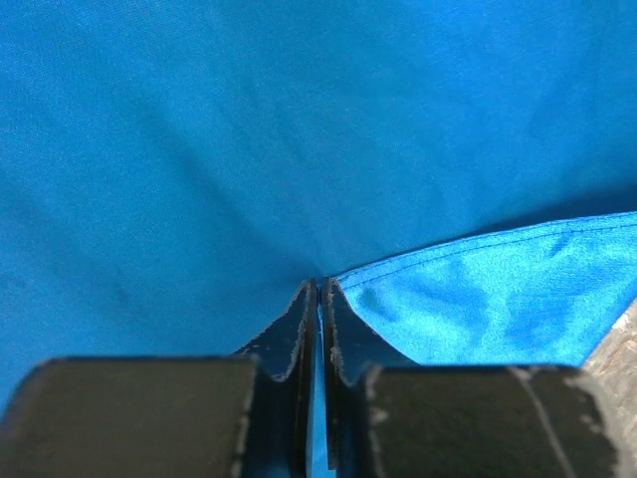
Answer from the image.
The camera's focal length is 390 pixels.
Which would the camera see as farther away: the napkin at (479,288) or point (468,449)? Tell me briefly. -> The napkin at (479,288), I'd say.
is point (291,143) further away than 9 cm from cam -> yes
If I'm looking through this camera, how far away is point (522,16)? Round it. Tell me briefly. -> 14 cm, roughly.
